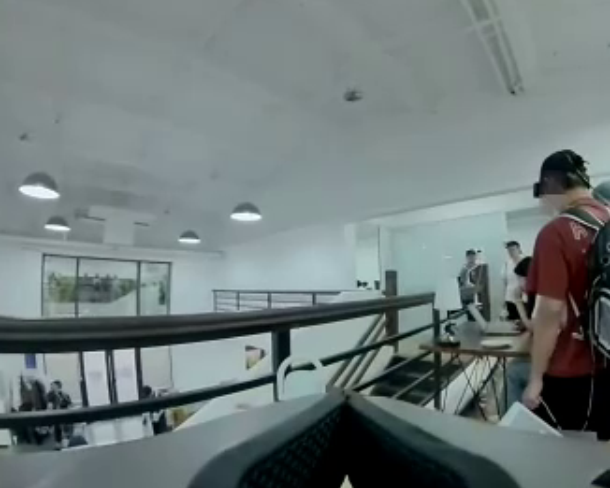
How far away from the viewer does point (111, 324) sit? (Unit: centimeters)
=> 63 cm
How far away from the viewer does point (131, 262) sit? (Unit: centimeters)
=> 611 cm
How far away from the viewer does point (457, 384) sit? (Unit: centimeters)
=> 224 cm
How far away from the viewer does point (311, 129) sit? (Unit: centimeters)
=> 428 cm
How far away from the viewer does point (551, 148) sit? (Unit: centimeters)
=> 240 cm
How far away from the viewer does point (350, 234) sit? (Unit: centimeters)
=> 454 cm
